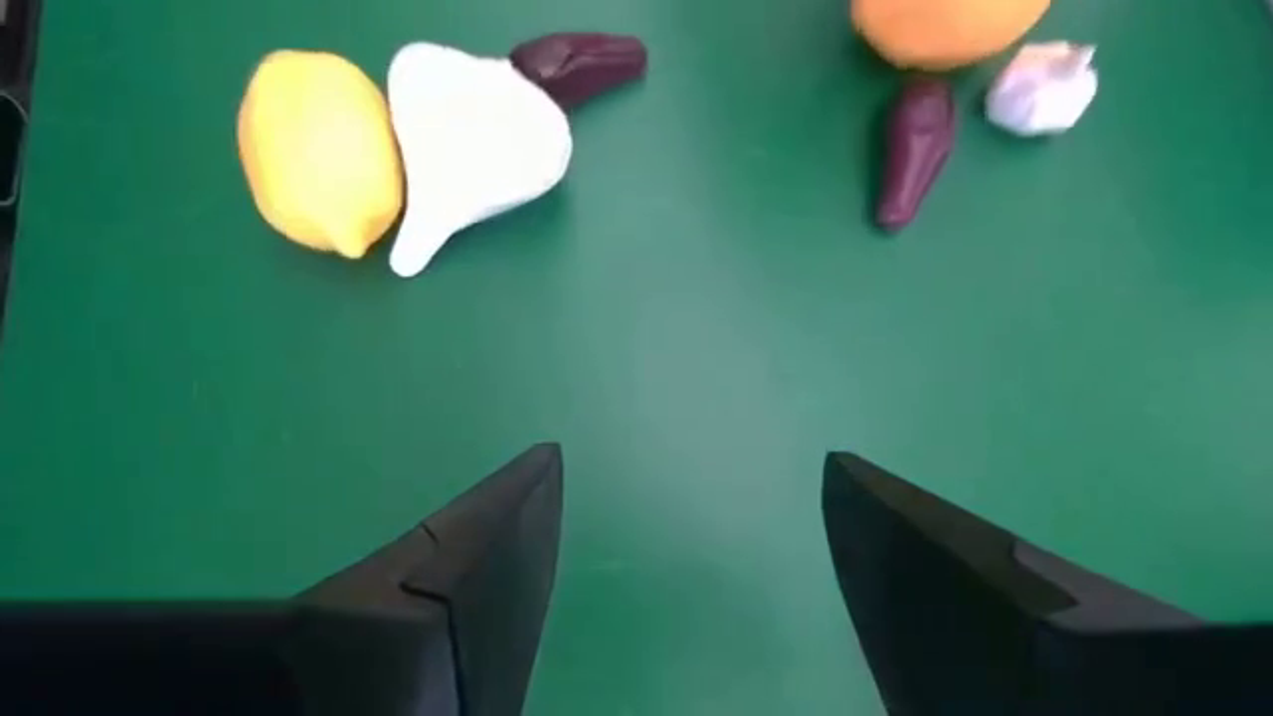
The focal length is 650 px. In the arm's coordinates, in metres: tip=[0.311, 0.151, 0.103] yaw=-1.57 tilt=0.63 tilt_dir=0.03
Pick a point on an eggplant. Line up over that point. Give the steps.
Eggplant: pixel (921, 120)
Spot straight below the gripper: (676, 504)
Error right in the picture ≈ 0.090 m
Error up in the picture ≈ 0.135 m
Picture right, in the arm's axes = (cos(yaw), sin(yaw)) = (cos(-1.57), sin(-1.57)) = (0.001, -1.000)
Picture up, in the arm's axes = (-sin(yaw), cos(yaw)) = (1.000, 0.001)
Move = error right × picture right + error up × picture up = 0.090 × (0.001, -1.000) + 0.135 × (1.000, 0.001) = (0.135, -0.090) m
Goal = tip + move = (0.311, 0.151) + (0.135, -0.090) = (0.446, 0.061) m
Distance to move = √(0.135² + (-0.090)²) = 0.162 m
Lined up before the move (within 0.02 m)? 0.162 ≥ 0.02, so no
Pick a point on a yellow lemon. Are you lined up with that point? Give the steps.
Yellow lemon: pixel (315, 130)
Spot straight below the gripper: (676, 504)
Error right in the picture ≈ -0.107 m
Error up in the picture ≈ 0.105 m
Picture right, in the arm's axes = (cos(yaw), sin(yaw)) = (cos(-1.57), sin(-1.57)) = (0.001, -1.000)
Picture up, in the arm's axes = (-sin(yaw), cos(yaw)) = (1.000, 0.001)
Move = error right × picture right + error up × picture up = -0.107 × (0.001, -1.000) + 0.105 × (1.000, 0.001) = (0.105, 0.107) m
Goal = tip + move = (0.311, 0.151) + (0.105, 0.107) = (0.416, 0.258) m
Distance to move = √(0.105² + 0.107²) = 0.150 m
Lined up (within 0.02 m)? 0.150 ≥ 0.02, so no
